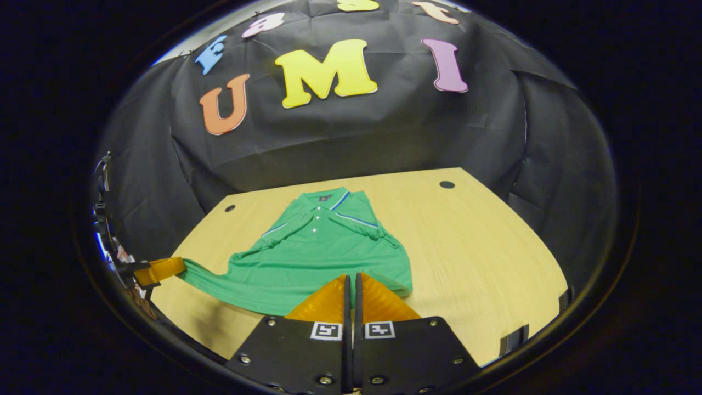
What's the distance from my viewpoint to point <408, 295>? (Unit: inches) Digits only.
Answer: 9.8
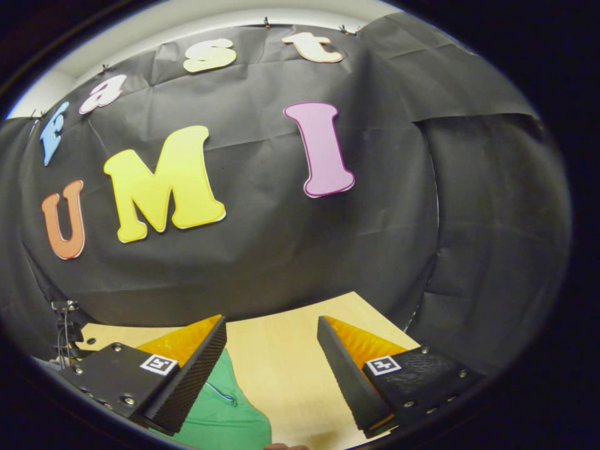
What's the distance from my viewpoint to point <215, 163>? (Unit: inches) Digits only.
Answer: 18.8
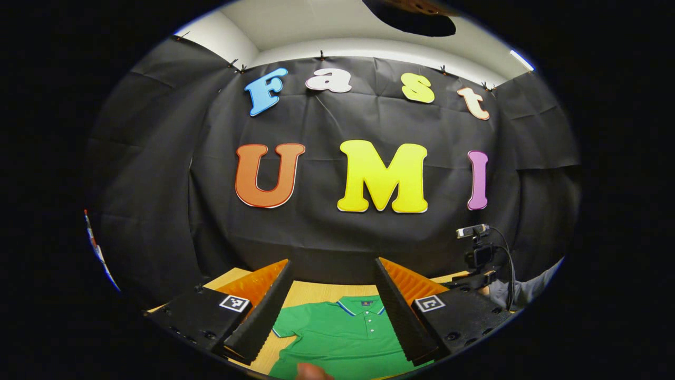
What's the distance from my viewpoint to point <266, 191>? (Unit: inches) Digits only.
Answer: 23.7
